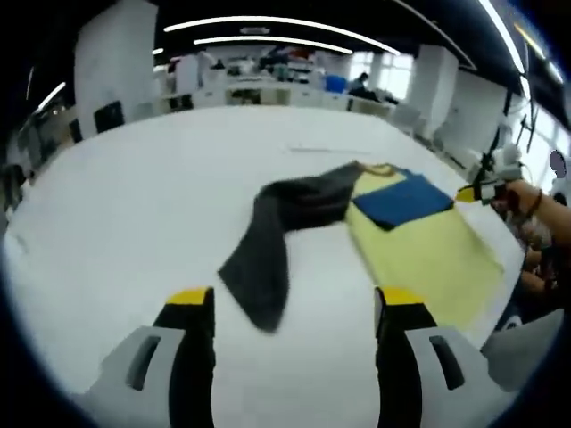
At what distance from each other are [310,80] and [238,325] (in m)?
3.252

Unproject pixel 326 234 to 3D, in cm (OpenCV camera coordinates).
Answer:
(4.9, 3.6, 26.6)

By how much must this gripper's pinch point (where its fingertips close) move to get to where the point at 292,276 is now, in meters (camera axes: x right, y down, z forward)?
(0.002, 0.027, 0.085)

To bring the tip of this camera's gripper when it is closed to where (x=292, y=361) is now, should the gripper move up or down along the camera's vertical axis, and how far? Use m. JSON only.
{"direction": "down", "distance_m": 0.092}

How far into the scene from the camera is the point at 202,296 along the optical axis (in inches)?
3.53

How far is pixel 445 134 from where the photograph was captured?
292.6 centimetres

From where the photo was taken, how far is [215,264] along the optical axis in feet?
0.686

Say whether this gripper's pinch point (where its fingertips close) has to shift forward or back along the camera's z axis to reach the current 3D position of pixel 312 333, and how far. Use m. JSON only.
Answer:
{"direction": "forward", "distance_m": 0.036}

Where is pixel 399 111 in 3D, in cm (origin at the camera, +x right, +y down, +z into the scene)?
(142.1, -129.7, 199.0)

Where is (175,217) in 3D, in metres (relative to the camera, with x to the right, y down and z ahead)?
(-0.183, 0.012, 0.258)

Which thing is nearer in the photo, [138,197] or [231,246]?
[231,246]

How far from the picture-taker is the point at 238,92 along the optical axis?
3.943 m

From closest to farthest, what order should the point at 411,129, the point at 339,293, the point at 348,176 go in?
the point at 339,293, the point at 348,176, the point at 411,129

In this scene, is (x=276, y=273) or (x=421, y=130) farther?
(x=421, y=130)

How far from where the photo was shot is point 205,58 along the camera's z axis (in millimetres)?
2770

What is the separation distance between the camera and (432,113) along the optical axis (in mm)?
2815

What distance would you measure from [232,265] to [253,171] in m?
0.224

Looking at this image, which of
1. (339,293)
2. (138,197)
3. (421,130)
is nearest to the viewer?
(339,293)

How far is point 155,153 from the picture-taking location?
420mm

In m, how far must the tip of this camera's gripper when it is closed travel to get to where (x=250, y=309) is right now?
0.080

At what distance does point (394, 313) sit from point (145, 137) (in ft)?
2.700

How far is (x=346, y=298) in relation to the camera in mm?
193

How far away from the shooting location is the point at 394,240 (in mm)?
266

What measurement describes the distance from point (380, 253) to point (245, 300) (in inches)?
7.40

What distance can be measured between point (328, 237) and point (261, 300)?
128 mm

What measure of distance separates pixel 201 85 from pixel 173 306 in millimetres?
2450

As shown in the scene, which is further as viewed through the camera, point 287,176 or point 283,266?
point 287,176
